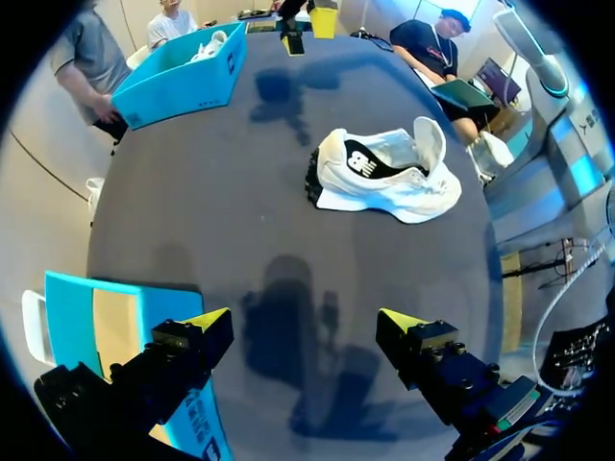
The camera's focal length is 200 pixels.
The distance from the camera to pixel 372,348 is 265 millimeters.
The distance from the camera to pixel 210,384 is 223 millimeters.
The camera is separated from pixel 163,275 by 268 millimeters.
Of pixel 381,77 and pixel 382,381, the one in front from the camera's view is pixel 382,381.
The vector from pixel 163,275 to pixel 382,381 has a length of 396 millimeters.
